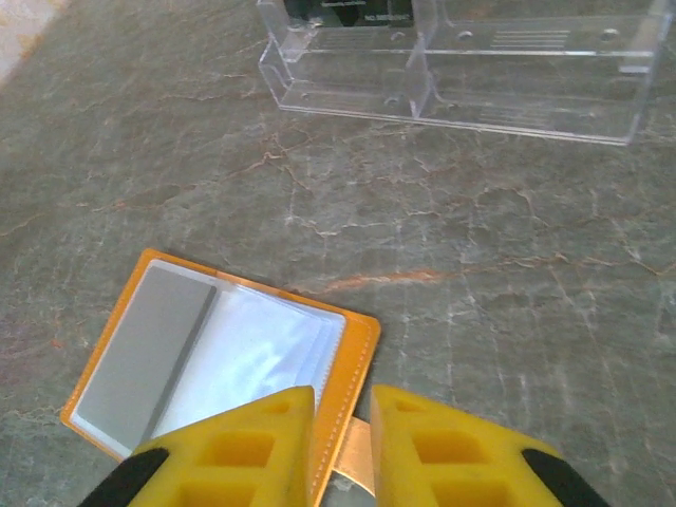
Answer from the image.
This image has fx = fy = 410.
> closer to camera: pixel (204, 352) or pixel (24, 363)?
pixel (204, 352)
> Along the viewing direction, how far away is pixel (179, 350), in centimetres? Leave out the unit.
20.7
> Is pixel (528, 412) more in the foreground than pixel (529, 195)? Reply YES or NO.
YES
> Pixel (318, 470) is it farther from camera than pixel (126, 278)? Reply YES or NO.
NO
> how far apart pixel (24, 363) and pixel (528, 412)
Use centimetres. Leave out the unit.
29.5
